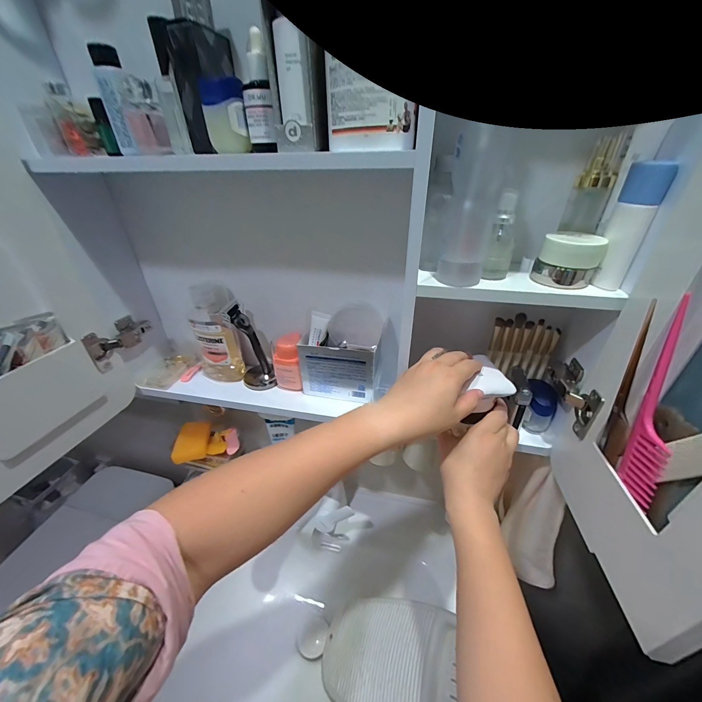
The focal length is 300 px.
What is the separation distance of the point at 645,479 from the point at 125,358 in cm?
68.0

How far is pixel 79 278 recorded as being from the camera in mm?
431

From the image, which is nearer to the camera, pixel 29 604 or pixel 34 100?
pixel 29 604

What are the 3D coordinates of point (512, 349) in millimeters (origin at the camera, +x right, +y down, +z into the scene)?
(229, -2, 429)

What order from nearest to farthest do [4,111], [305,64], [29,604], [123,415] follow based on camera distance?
[29,604], [305,64], [4,111], [123,415]

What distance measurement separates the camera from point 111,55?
0.34m

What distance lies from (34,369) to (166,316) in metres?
0.23

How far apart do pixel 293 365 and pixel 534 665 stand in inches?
16.25

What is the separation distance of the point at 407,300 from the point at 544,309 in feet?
0.62

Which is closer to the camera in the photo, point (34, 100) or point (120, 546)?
point (120, 546)

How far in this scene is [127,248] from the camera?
1.636 feet

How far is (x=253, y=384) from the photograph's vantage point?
0.55 m

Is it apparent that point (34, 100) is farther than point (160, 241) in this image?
No

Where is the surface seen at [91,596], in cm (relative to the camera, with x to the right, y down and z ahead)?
(-15.7, 14.8, 18.3)

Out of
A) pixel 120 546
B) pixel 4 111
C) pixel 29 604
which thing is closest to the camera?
pixel 29 604

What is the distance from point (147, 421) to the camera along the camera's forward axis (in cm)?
137.8

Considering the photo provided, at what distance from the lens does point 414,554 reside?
62.8 centimetres

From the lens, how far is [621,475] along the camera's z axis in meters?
0.28

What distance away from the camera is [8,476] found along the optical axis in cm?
37.3

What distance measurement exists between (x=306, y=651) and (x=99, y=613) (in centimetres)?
60.9

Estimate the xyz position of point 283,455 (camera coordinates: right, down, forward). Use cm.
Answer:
(-6.0, 9.3, 26.9)

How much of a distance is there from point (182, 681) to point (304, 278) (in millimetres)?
743

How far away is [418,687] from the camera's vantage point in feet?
1.46
